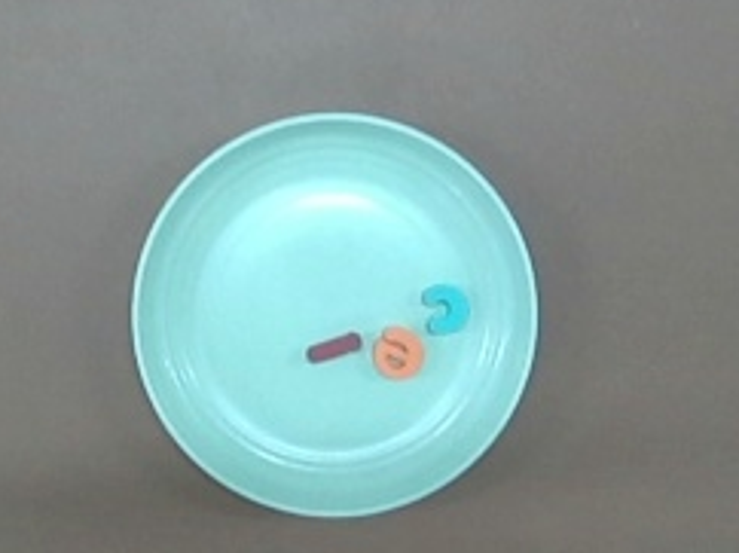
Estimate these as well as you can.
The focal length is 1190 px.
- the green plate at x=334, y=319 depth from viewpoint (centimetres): 59.8
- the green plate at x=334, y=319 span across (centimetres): 19.7
